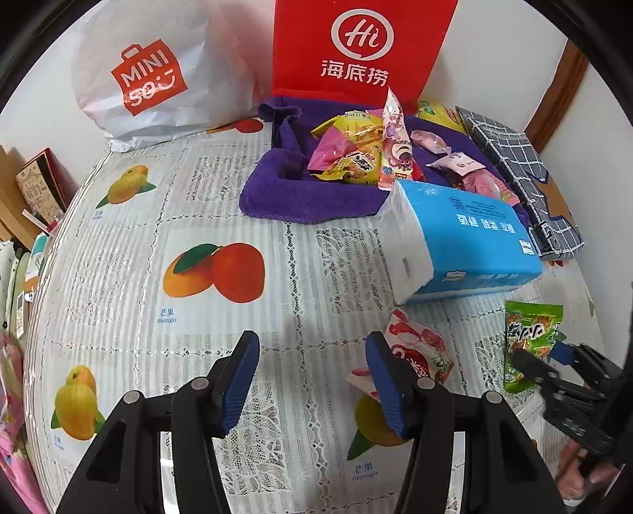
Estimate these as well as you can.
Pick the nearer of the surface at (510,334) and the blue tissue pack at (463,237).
the blue tissue pack at (463,237)

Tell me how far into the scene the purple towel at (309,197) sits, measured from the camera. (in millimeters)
183 mm

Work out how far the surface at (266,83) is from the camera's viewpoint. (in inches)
11.5 in

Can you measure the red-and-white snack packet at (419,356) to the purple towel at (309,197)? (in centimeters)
14.2 cm

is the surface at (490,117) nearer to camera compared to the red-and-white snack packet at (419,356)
no

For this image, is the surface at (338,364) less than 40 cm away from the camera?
yes

